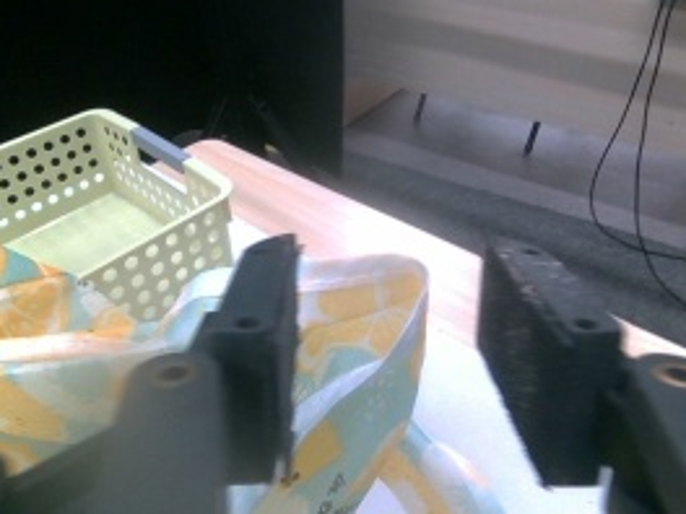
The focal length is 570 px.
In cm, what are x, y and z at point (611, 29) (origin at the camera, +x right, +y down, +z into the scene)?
(58.1, -49.2, 120.7)

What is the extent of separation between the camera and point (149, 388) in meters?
0.067

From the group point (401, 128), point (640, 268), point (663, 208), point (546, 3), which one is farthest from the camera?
point (401, 128)

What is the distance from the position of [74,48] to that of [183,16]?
292mm

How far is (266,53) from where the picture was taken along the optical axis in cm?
134.4

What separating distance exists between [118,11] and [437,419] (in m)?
1.087

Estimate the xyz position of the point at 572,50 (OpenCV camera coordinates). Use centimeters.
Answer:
(52.7, -47.4, 128.4)

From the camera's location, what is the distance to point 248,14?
1.279m

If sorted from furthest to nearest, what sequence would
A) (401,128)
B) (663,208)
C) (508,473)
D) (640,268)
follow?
(401,128)
(663,208)
(640,268)
(508,473)

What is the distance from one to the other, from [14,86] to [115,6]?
26.5 centimetres

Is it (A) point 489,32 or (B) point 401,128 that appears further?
(B) point 401,128

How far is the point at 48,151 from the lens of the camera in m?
0.476

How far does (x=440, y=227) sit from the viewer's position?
1.587m

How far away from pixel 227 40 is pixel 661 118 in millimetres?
1004

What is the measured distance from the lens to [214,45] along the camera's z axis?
4.315ft

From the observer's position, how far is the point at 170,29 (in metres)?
1.230

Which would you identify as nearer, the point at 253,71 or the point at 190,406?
the point at 190,406

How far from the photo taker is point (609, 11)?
3.905 feet

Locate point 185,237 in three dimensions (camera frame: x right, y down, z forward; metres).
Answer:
(-0.104, -0.013, 0.374)

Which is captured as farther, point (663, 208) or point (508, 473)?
point (663, 208)

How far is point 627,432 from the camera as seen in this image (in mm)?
67

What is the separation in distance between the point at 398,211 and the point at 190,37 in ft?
2.414

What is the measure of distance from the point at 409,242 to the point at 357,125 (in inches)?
64.83
